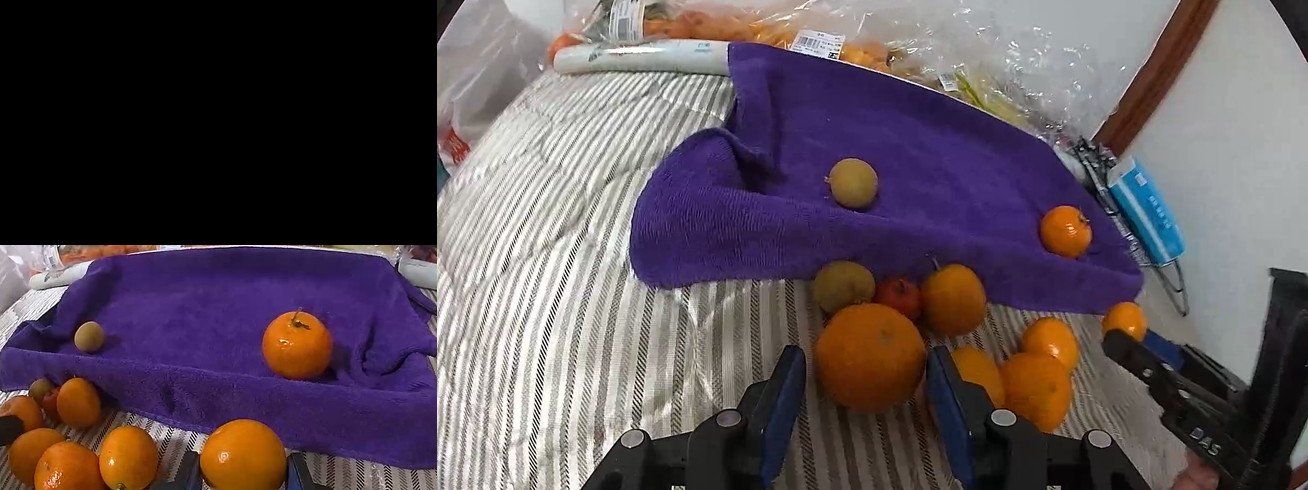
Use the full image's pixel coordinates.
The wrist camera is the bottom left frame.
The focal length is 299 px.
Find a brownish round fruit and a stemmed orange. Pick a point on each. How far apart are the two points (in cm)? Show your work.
Brownish round fruit: pixel (88, 337), depth ≈ 22.9 cm
Stemmed orange: pixel (297, 345), depth ≈ 16.9 cm
Offset in the image plane ≈ 16.5 cm
Depth offset = 22.9 - 16.9 = 6.0 cm
Distance = √(offset in the image plane² + depth offset²) = √(16.5² + 6.0²) = 17.6 cm
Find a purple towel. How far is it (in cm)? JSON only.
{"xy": [213, 298], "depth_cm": 28.5}
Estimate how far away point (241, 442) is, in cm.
10.5
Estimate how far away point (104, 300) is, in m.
0.309
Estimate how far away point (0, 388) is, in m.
0.225
